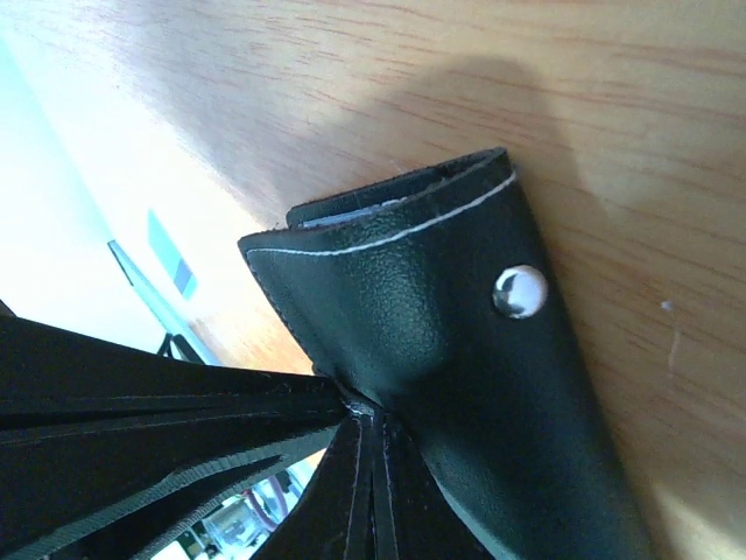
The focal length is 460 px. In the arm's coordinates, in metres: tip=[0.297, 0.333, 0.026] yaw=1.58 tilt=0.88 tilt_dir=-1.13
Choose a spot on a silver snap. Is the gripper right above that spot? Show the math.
Silver snap: pixel (521, 288)
Spot straight below the gripper: (440, 381)
Error right in the image ≈ 0.016 m
Error up in the image ≈ 0.051 m
Image right, in the arm's axes = (cos(yaw), sin(yaw)) = (cos(1.58), sin(1.58)) = (-0.009, 1.000)
Image up, in the arm's axes = (-sin(yaw), cos(yaw)) = (-1.000, -0.009)
Move = error right * image right + error up * image up = 0.016 * (-0.009, 1.000) + 0.051 * (-1.000, -0.009) = (-0.051, 0.016) m
New position = tip + move = (0.297, 0.333) + (-0.051, 0.016) = (0.246, 0.349) m
Length of the move = sqrt((-0.051)^2 + 0.016^2) = 0.053 m
Lined up (within 0.02 m)? 0.053 >= 0.02, so no
